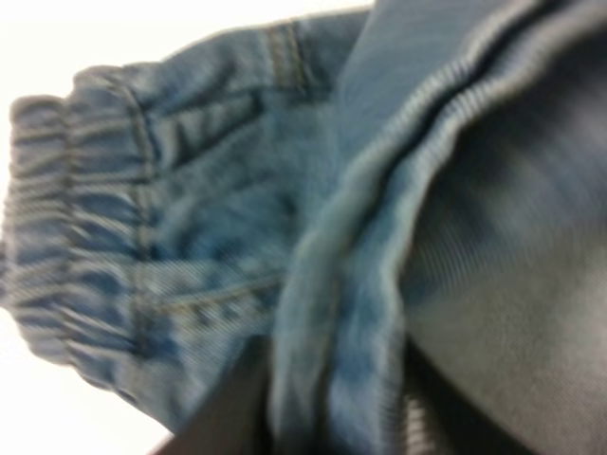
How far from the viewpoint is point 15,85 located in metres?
0.240

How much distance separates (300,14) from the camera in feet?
0.730

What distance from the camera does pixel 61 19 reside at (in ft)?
0.778

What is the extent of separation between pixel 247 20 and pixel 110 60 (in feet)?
0.190

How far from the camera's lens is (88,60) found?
235 millimetres

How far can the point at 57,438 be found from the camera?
0.789 feet

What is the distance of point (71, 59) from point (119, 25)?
24mm

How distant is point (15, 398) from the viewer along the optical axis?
24.3 centimetres

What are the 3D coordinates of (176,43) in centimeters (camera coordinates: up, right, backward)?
(7.3, -5.1, -23.0)

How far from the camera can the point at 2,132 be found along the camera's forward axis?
238mm

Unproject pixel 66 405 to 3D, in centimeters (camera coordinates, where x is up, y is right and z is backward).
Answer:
(-7.3, -9.8, -24.0)

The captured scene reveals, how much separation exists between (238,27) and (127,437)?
16.8 centimetres

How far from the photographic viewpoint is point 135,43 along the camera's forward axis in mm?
233

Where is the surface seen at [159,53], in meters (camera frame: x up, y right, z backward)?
(0.069, -0.058, -0.231)

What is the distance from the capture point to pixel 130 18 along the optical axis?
0.764 feet
